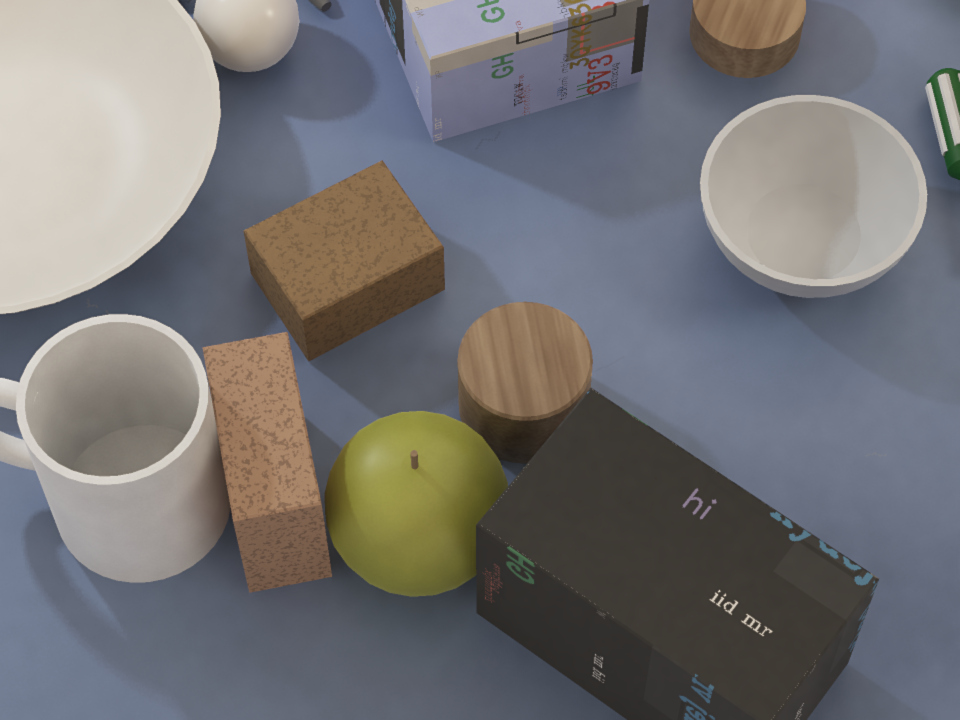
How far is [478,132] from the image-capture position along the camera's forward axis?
0.965 metres

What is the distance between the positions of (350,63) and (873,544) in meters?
0.294

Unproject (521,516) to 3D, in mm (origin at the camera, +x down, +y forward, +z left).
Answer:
(52, 797, -14)

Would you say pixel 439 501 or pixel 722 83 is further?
pixel 722 83

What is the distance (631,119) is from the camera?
968mm

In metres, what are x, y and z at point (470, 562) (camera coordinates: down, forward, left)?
(0.071, 0.835, 0.003)

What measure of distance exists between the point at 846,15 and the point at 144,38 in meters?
0.291

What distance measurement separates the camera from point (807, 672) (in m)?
0.771

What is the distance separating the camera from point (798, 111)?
3.061ft

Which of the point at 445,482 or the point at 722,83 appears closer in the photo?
the point at 445,482

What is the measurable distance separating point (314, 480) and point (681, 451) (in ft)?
0.415

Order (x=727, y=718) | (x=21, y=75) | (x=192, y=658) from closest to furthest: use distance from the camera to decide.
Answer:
(x=727, y=718)
(x=192, y=658)
(x=21, y=75)

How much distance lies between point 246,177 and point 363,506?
0.187 m

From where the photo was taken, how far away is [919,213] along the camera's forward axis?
904 millimetres

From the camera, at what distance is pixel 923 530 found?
0.881 m

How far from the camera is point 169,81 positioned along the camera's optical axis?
956mm

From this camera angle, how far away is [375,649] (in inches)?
33.81
